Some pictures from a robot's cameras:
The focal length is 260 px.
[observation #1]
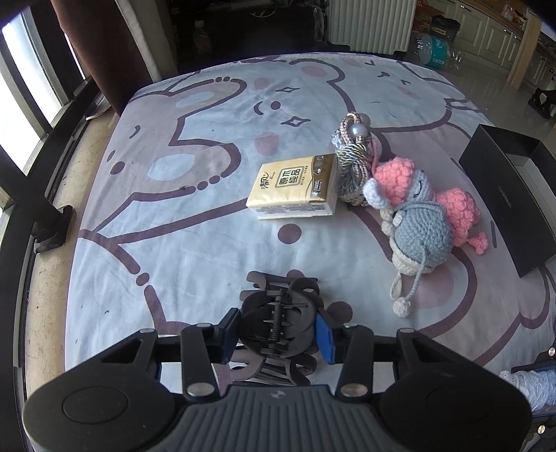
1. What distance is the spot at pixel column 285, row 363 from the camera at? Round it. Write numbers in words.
Fourteen centimetres.
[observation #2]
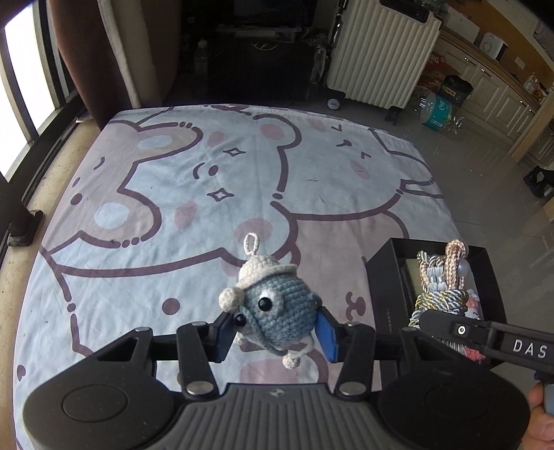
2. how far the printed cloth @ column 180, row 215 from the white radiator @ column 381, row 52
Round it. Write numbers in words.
Eighty-seven centimetres.
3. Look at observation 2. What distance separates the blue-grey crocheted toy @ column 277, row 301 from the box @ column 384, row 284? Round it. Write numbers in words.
Nineteen centimetres.
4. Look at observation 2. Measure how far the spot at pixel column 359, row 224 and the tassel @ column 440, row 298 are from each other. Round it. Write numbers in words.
Twenty-one centimetres.
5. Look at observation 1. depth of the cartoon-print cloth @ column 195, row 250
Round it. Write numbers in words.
Twenty-three centimetres.
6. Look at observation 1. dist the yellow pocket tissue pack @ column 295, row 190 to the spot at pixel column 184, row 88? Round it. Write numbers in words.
Thirty-five centimetres.
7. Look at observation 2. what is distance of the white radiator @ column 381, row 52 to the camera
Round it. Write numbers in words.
Sixty-four centimetres.
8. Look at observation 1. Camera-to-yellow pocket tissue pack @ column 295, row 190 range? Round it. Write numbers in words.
Twenty centimetres.
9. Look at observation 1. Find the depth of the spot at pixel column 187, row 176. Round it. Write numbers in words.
Twenty-seven centimetres.
